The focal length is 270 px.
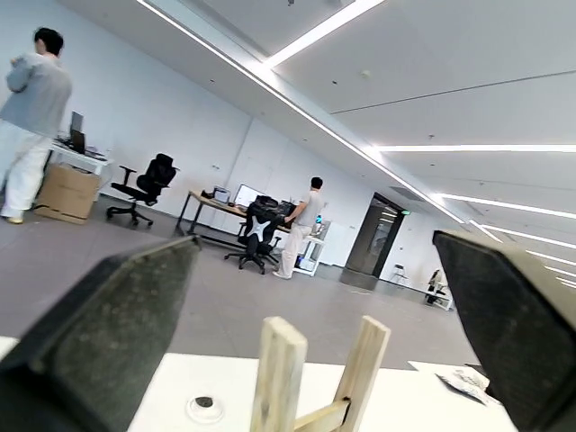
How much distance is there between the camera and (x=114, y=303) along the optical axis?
0.183ft

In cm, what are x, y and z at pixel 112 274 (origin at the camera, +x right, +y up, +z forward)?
(-4.1, -1.0, 5.8)

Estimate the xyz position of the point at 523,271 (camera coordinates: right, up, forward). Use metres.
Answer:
(0.048, -0.009, 0.059)

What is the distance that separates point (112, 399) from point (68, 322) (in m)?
0.020

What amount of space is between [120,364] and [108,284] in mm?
17

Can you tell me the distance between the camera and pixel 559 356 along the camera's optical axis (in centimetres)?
5.0

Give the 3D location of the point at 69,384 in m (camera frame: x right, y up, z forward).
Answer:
(-0.041, -0.027, 0.048)

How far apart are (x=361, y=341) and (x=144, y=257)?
0.280 metres

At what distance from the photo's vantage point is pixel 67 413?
0.158ft

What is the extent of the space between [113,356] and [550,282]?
9.2cm

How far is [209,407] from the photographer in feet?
1.305

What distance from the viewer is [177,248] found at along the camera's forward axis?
0.080 meters

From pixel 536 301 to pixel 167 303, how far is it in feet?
0.284

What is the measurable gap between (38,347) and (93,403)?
0.054 feet

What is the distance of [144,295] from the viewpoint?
6.4 centimetres

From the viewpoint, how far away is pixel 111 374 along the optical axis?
0.180ft

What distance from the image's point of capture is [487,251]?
0.070 m

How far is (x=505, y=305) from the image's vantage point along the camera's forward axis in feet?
0.204
